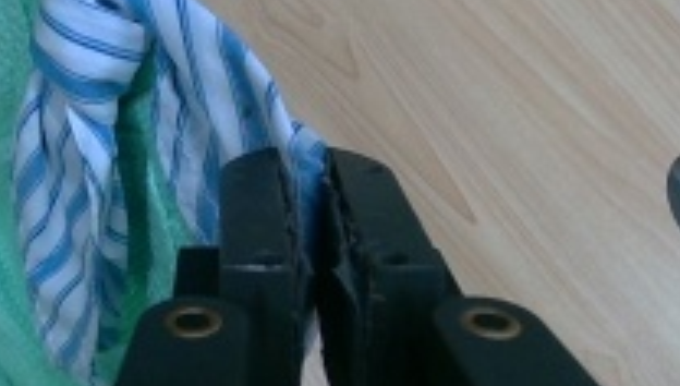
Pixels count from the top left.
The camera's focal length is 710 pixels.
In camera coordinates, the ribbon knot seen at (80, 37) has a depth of 9.1 centimeters.
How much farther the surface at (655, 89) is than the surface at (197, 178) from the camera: 23.5 centimeters.
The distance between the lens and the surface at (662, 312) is 29.7 centimeters.
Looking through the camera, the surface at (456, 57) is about 30.0 centimeters away.
